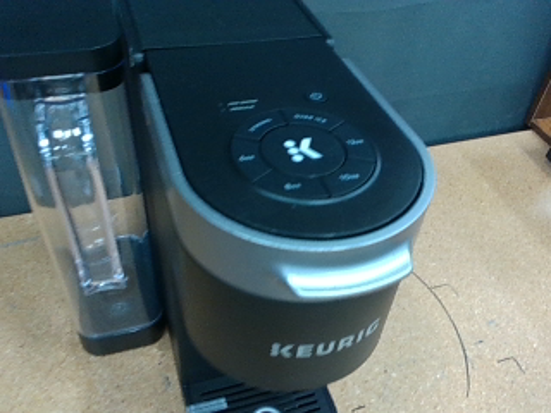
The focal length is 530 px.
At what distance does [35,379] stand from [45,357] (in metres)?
0.02

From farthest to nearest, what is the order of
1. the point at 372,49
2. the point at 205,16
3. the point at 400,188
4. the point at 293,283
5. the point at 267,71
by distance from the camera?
the point at 372,49
the point at 205,16
the point at 267,71
the point at 400,188
the point at 293,283

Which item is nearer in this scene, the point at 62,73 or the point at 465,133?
the point at 62,73

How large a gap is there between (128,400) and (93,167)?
0.830 feet

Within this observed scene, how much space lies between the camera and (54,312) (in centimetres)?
51.9

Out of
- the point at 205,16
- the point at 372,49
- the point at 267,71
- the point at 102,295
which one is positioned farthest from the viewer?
the point at 372,49

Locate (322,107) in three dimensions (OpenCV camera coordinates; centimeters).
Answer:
(2.0, -5.0, 26.6)

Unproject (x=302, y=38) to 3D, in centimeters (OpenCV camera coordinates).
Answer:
(1.1, -10.1, 32.0)

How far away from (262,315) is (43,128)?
162 mm

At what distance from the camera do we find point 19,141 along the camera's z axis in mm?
319

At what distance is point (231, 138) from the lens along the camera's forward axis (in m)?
0.24

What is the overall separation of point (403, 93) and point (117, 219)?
47.3 cm

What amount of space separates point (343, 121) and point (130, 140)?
15.8 cm

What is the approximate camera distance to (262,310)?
0.742 feet

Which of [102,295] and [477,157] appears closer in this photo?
[102,295]

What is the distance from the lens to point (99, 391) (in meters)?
0.47

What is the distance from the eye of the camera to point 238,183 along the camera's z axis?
21.8 cm

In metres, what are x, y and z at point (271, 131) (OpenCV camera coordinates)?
(-0.006, -0.035, 0.245)

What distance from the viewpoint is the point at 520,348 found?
0.54 meters

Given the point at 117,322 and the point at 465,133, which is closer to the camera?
the point at 117,322

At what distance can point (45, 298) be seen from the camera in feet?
1.74

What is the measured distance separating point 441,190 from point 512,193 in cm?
9.6

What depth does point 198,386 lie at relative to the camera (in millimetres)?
445
